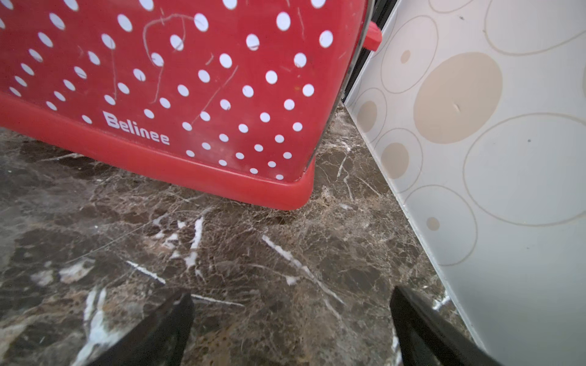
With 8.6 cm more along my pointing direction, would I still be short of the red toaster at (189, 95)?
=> no
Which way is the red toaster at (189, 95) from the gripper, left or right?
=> left
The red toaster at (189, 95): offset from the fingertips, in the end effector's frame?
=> left: 6.2 cm; up: 7.7 cm; forward: 6.7 cm
